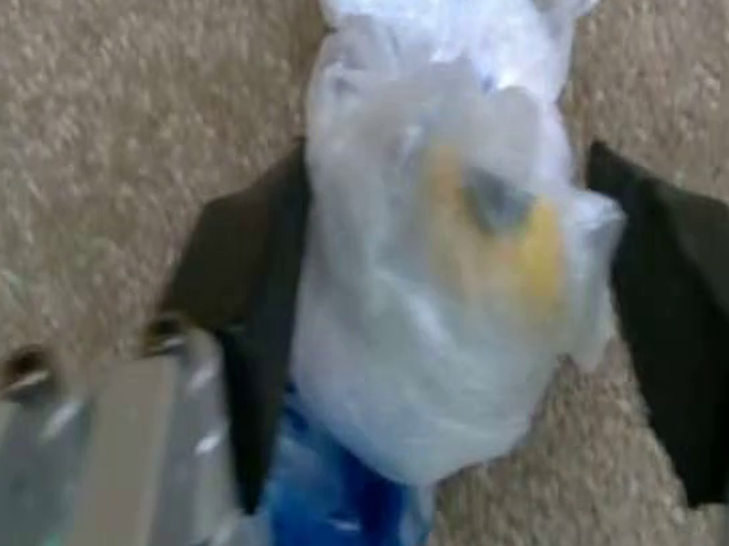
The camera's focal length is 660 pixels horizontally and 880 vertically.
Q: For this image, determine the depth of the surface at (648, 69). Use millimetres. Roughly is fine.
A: 186mm
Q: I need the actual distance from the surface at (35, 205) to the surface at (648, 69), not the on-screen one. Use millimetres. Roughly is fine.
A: 189mm
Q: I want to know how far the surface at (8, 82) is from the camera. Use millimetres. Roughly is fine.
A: 210mm
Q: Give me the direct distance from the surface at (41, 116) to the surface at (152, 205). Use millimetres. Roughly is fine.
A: 45mm
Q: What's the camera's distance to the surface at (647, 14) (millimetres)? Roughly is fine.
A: 189mm
